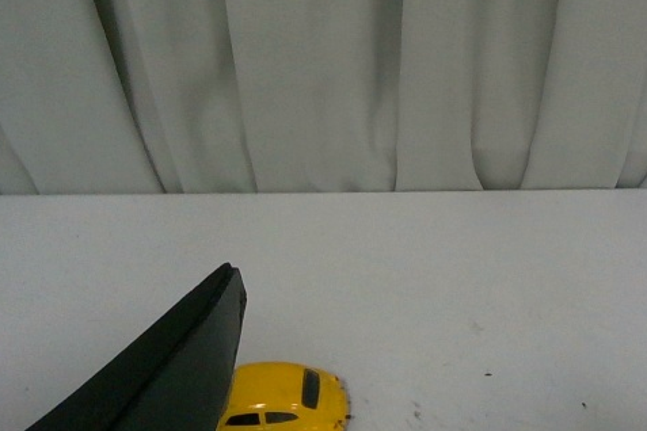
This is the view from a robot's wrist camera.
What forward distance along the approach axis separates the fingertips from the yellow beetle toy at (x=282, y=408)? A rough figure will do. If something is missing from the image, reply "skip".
111 mm
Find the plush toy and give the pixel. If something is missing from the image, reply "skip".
skip
